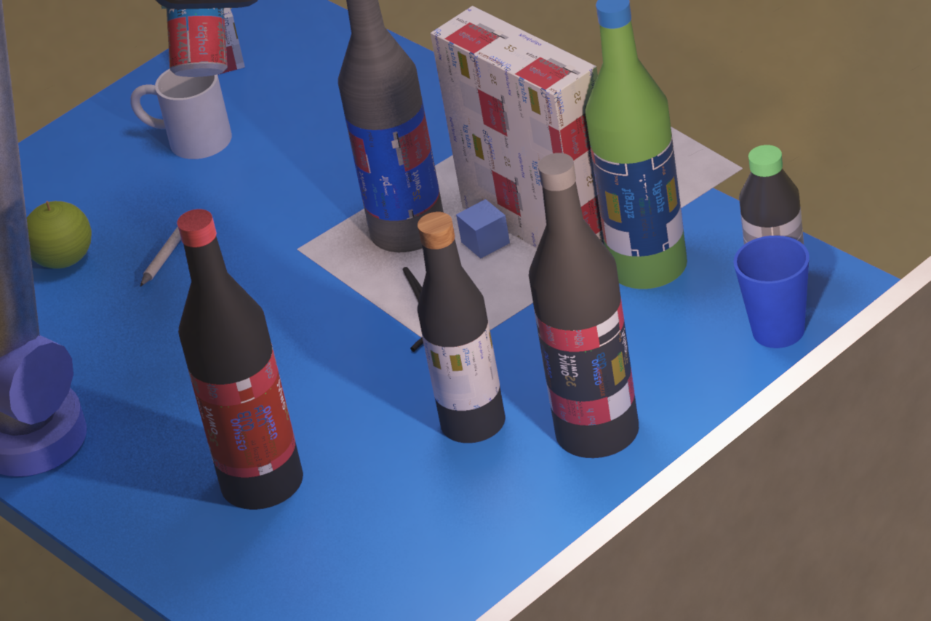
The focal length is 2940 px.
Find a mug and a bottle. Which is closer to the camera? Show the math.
Mug: pixel (188, 113), depth ~ 300.9 cm
Bottle: pixel (633, 160), depth ~ 268.2 cm
Compare the depths: 268.2 < 300.9
Closer to the camera: bottle
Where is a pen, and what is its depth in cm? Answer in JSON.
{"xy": [161, 257], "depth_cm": 291.0}
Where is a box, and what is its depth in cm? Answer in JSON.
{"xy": [513, 117], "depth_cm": 275.1}
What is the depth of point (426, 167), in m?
2.830
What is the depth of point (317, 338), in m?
2.793
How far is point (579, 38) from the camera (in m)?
4.242
